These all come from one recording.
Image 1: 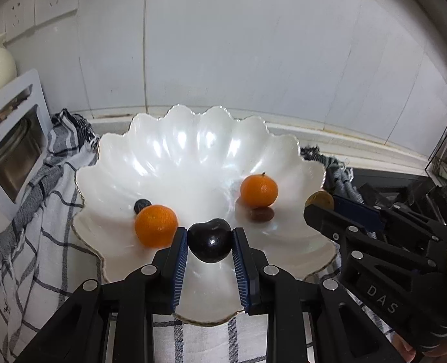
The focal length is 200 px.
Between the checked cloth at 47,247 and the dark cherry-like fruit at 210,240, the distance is 213 mm.
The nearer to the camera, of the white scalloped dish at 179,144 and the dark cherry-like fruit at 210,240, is the dark cherry-like fruit.
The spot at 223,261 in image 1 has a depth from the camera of 197 mm.
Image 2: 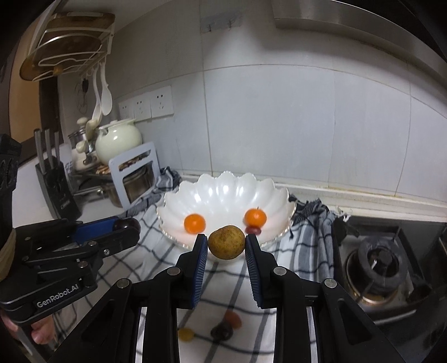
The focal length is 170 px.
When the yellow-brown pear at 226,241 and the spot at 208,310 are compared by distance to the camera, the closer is the yellow-brown pear at 226,241.
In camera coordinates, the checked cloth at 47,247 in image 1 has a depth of 159 mm.
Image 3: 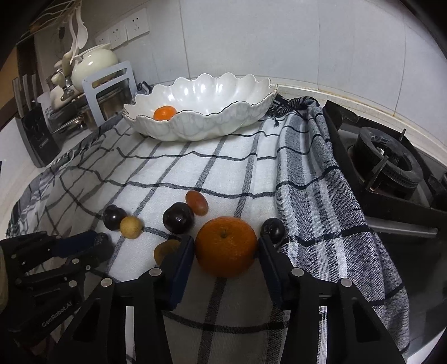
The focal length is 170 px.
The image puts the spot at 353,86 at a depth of 280 mm.
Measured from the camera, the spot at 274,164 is 210 mm away.
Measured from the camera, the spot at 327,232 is 126 mm away.
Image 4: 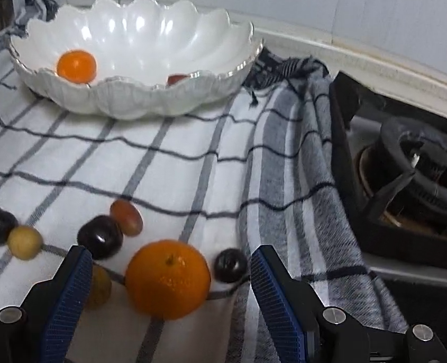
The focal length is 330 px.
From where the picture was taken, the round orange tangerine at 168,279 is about 161 mm away.
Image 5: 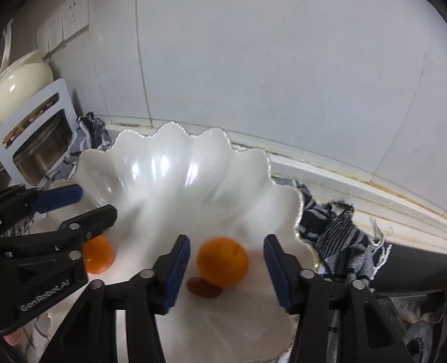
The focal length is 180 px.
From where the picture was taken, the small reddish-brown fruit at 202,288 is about 145 mm away.
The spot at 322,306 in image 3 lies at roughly 89 mm from the camera.
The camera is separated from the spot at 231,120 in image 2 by 427 mm.
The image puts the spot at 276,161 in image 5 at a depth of 230 mm.
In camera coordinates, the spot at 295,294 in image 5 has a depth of 58 mm.
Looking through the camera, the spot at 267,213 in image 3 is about 161 mm away.
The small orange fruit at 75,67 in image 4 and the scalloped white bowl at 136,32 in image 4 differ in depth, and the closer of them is the small orange fruit.
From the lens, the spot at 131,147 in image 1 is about 239 mm away.
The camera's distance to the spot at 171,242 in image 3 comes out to 129 mm.
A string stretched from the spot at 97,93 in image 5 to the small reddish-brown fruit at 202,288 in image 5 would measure 348 mm.
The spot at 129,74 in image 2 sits 429 mm from the camera.
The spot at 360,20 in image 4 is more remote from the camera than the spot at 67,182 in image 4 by 178 mm.
